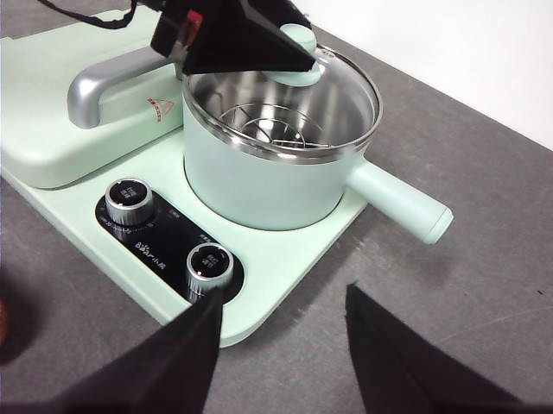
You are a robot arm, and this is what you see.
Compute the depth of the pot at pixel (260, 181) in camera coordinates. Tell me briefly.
The pot at pixel (260, 181) is at a depth of 28.0 centimetres.

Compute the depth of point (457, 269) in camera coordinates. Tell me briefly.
Point (457, 269) is at a depth of 40.9 centimetres.

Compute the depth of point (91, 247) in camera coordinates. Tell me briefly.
Point (91, 247) is at a depth of 28.4 centimetres.

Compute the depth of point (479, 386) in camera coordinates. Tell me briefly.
Point (479, 386) is at a depth of 7.0 centimetres.

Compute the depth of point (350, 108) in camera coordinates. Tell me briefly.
Point (350, 108) is at a depth of 33.8 centimetres.

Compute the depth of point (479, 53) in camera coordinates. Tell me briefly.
Point (479, 53) is at a depth of 58.9 centimetres.

